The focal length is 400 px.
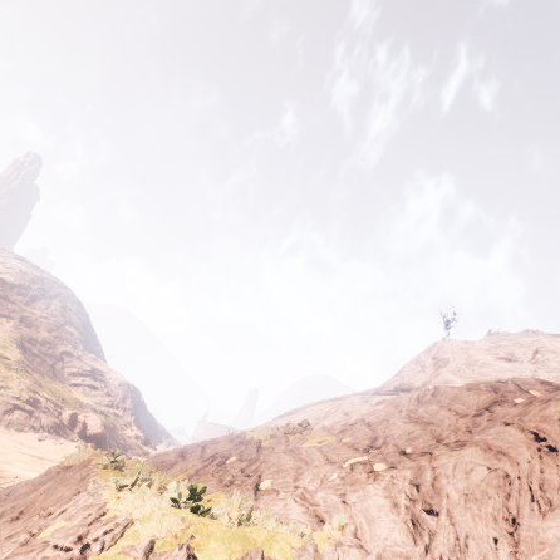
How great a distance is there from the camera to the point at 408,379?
36.5 meters

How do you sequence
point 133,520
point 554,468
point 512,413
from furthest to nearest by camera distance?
point 512,413 → point 554,468 → point 133,520

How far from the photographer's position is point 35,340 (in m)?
53.8

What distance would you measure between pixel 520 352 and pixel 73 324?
6508cm

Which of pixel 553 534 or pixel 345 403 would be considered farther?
pixel 345 403

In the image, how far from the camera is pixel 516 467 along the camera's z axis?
7090mm

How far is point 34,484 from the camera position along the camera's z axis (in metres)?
11.1

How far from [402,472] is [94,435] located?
3802cm

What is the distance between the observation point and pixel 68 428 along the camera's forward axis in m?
36.3

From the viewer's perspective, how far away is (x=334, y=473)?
8.59m

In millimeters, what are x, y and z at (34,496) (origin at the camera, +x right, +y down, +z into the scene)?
(-6117, 5422, 9723)

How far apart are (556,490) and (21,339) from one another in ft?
192

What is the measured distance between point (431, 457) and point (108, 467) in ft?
26.2

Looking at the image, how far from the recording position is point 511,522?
6385mm

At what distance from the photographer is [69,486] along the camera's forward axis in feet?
29.1

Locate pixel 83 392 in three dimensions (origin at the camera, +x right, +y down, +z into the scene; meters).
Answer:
(-26.94, 15.57, 54.13)

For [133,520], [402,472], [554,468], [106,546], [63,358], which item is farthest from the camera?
[63,358]

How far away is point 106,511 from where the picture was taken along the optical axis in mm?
5645

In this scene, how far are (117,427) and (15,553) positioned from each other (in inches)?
2089

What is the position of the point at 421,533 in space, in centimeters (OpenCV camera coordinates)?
(234, 423, 653)

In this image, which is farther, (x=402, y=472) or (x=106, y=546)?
(x=402, y=472)

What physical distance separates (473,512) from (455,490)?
53 centimetres

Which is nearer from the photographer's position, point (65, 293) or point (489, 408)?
point (489, 408)
